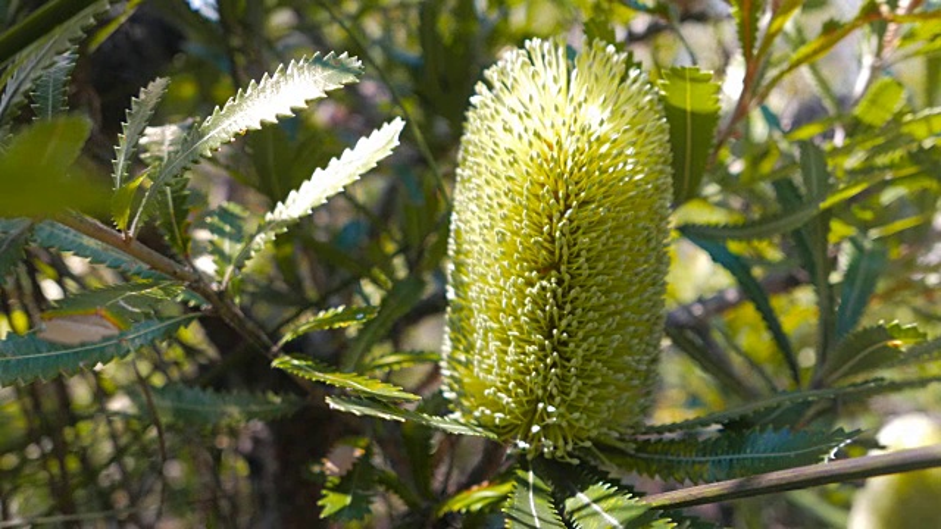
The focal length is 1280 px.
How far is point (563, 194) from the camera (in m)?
0.408
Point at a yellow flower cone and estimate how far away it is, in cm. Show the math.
Location: (557, 249)
Edges: (546, 454), (563, 46)
Size in the image = sqrt((563 - 546)**2 + (454 - 46)**2) = 408 px
Physical size ~ 13.3 cm
Depth = focal length * physical size / size in the image = 1280 * 13.3 / 408 = 41.7 cm
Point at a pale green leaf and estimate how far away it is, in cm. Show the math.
Location: (252, 115)
Edges: (128, 227), (346, 56)
Size in the image = sqrt((346 - 128)**2 + (227 - 56)**2) = 277 px
Physical size ~ 7.9 cm
Depth = focal length * physical size / size in the image = 1280 * 7.9 / 277 = 36.5 cm
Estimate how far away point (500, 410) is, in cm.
42.9
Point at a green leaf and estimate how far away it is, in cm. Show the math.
Location: (725, 453)
Edges: (605, 459), (854, 435)
Size in the image = sqrt((854 - 605)**2 + (459 - 435)**2) = 250 px
Physical size ~ 8.1 cm
Depth = focal length * physical size / size in the image = 1280 * 8.1 / 250 = 41.5 cm
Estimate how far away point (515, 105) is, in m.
0.419
